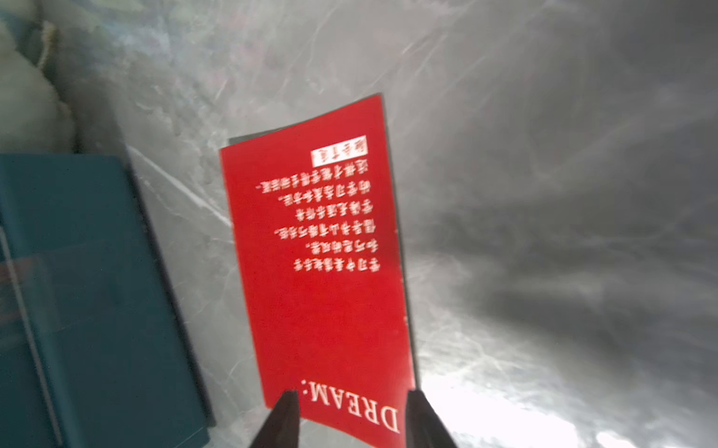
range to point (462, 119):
109 millimetres
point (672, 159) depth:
85 millimetres
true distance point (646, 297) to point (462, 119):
69 millimetres
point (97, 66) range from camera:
256 millimetres
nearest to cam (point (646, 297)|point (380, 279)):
point (646, 297)
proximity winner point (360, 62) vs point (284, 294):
point (360, 62)
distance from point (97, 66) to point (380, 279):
301 millimetres
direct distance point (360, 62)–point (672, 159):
98 millimetres
